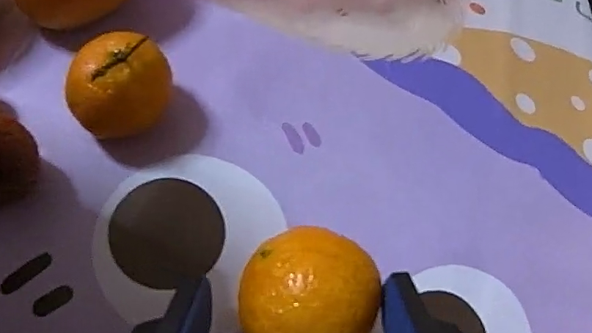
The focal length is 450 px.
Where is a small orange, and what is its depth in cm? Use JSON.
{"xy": [309, 297], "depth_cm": 10.6}
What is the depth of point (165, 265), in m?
0.136
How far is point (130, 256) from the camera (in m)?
0.135
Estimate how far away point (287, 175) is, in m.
0.159
